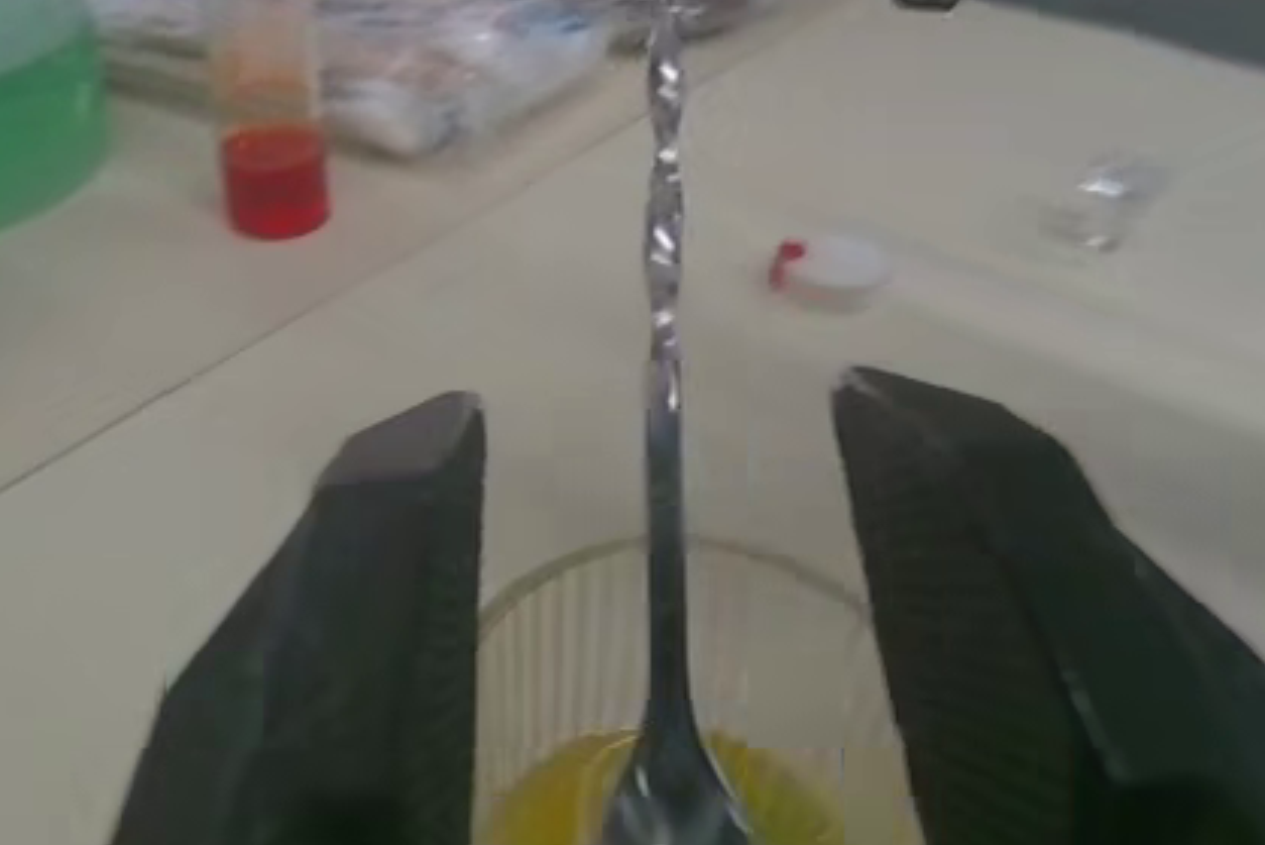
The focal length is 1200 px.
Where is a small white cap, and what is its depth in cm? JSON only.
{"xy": [833, 274], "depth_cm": 39.1}
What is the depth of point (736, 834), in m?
0.102
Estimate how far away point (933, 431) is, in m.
0.081
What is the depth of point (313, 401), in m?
0.344
